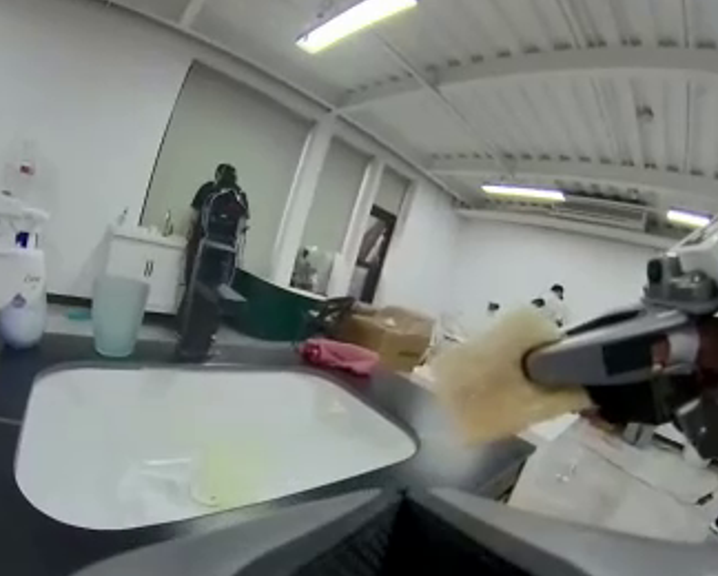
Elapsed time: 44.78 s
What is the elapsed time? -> The elapsed time is 44.78 s.
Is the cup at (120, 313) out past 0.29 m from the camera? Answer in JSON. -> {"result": true}
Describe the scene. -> A white sink is set into a dark countertop in a large white room with bright ceiling lights. A robotic gripper reaches in from the right, and several people are visible in the background. Various items sit around the sink and beyond it.
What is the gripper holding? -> The gripper on the right is holding a tan, sponge-like piece of material.
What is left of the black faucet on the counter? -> A pale blue-green cup
